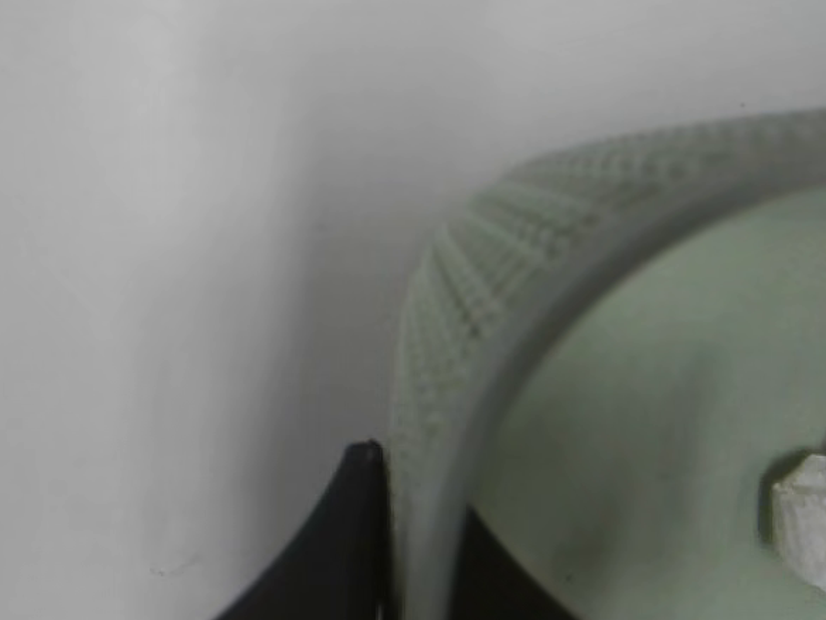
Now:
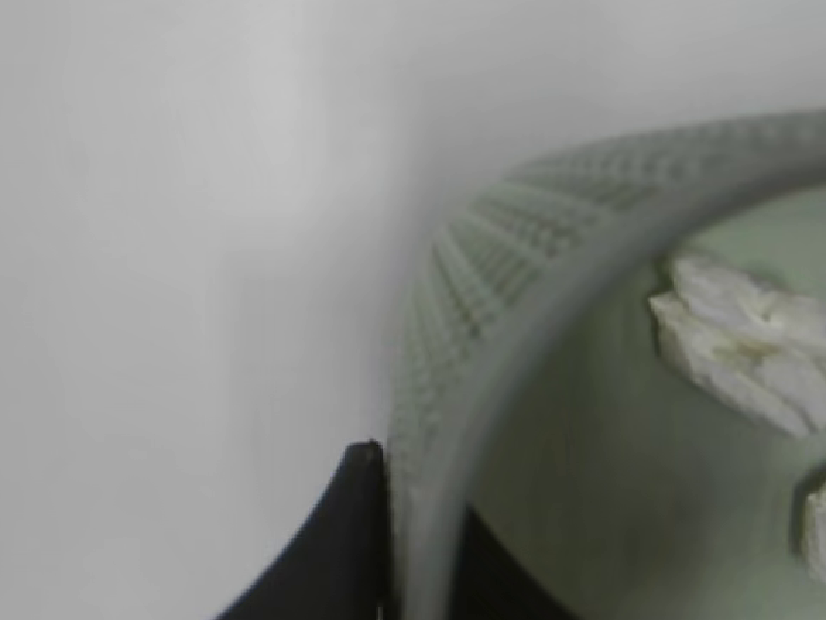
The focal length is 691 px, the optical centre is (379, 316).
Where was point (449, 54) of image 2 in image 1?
[277, 35]
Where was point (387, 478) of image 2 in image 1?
on the gripper
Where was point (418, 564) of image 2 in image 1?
on the gripper
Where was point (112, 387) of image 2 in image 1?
out of view
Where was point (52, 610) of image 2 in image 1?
out of view
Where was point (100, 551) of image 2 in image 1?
out of view
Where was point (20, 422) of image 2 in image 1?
out of view
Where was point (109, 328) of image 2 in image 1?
out of view
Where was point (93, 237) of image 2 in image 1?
out of view
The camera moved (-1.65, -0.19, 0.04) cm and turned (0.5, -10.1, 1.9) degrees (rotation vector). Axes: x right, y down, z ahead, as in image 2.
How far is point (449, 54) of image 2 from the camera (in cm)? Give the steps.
Same point in image 1: (277, 35)
Lens distortion: small
Corrected for the turn = (277, 35) rotated by (-0.5, 10.1, -1.9) degrees = (391, 47)
Shift in x = 391 - 449 = -58 px
Pixels from centre = 391 - 379 = 12 px
Depth = (focal length * move right - pixels from centre * move ahead) / shift = (691 * (-1.65) - 12 * 0.04) / (-58) = (-1140.15 - 0.48) / (-58) = -1140.63 / (-58) = 19.7 cm
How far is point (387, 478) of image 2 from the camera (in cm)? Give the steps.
Same point in image 1: it moves with the camera, so can't triangulate
Depth by eye ≈ 10.5 cm
